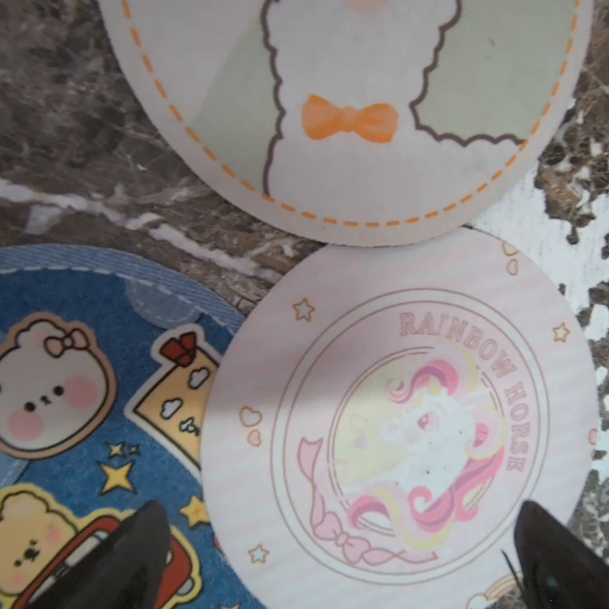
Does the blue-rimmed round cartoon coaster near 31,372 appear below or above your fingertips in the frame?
In the frame, the blue-rimmed round cartoon coaster near 31,372 is above the fingertips.
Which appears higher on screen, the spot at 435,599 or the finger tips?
In the image, the finger tips appear higher than the spot at 435,599.
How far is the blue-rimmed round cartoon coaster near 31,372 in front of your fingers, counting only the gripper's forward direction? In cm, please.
Close to 4.2 centimeters.
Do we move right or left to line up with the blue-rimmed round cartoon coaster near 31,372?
left
